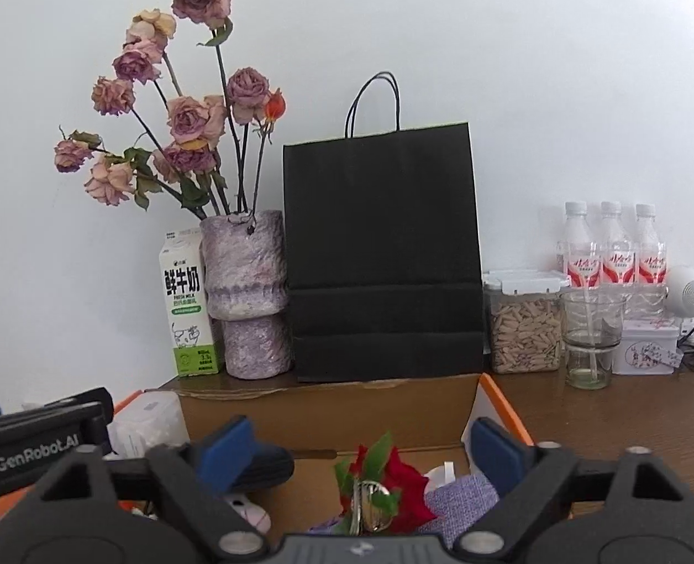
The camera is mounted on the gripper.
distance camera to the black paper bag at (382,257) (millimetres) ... 527
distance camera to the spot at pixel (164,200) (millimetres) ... 715
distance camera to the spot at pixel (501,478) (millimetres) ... 104
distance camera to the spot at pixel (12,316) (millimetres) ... 888
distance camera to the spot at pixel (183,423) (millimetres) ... 313
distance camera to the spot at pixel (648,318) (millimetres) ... 474
